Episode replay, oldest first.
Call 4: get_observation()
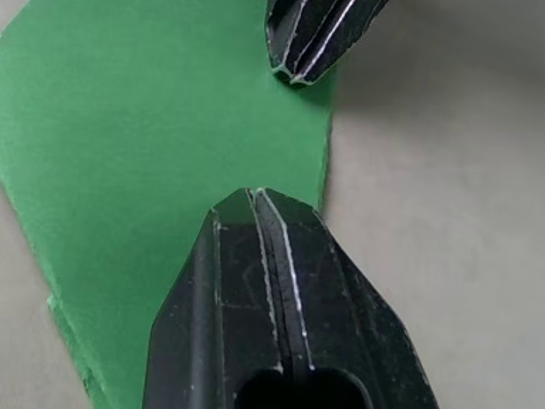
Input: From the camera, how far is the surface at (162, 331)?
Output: ~65 mm
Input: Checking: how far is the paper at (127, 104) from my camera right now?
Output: ~105 mm
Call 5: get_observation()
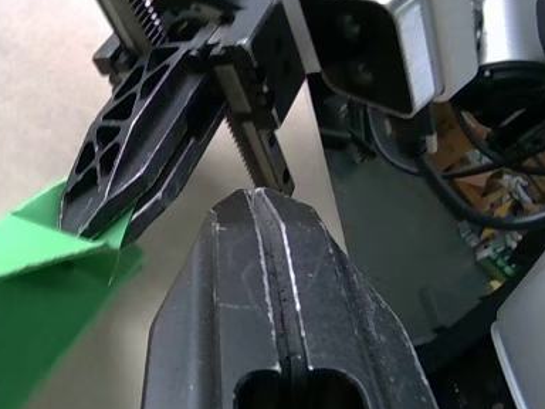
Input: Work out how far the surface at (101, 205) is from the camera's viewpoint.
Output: ~153 mm
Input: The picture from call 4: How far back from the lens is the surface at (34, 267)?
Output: ~83 mm
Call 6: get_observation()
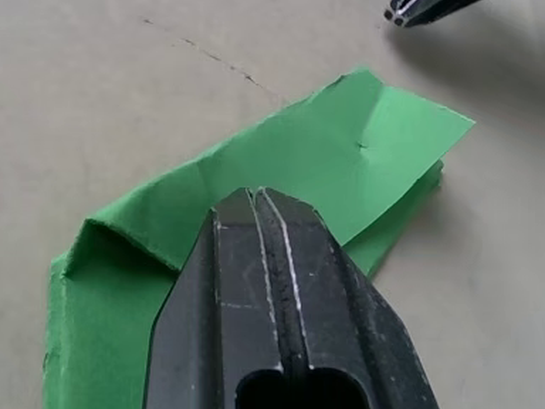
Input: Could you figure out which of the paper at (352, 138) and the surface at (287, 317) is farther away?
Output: the paper at (352, 138)
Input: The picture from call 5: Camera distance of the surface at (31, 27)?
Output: ~220 mm
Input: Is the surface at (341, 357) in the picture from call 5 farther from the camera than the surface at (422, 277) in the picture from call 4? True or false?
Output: false
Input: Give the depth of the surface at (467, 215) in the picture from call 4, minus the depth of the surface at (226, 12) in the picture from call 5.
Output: -46 mm
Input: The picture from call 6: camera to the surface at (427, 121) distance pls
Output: ~143 mm
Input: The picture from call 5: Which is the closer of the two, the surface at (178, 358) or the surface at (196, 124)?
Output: the surface at (178, 358)
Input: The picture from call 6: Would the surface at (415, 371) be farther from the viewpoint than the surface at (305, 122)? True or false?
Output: false
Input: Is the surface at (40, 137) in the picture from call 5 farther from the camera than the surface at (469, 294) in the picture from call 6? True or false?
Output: true
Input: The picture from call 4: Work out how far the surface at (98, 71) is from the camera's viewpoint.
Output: ~106 mm
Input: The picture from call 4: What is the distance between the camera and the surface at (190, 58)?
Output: ~117 mm
